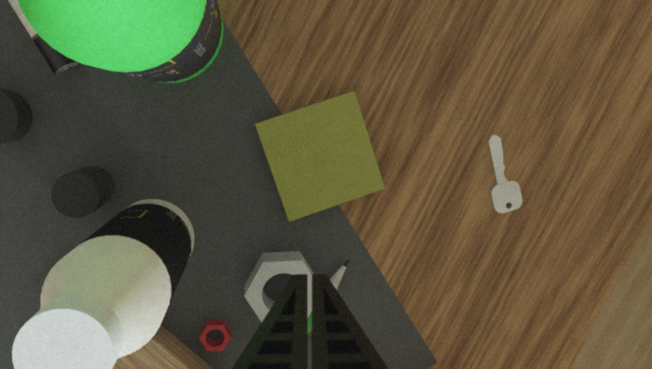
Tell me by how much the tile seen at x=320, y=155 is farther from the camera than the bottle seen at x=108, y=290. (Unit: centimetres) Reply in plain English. The camera's distance to the tile seen at x=320, y=155 is greater than its distance to the bottle seen at x=108, y=290 by 12.3 centimeters.
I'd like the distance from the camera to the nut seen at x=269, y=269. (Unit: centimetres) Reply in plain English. The scene depth at the nut seen at x=269, y=269 is 31.0 centimeters.
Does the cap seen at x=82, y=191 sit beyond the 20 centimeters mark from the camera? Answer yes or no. yes
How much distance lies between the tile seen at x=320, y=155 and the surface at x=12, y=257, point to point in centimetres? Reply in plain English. The tile seen at x=320, y=155 and the surface at x=12, y=257 are 18.3 centimeters apart.
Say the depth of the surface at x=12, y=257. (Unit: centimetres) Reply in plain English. From where the picture was taken, the surface at x=12, y=257 is about 31.1 centimeters away.
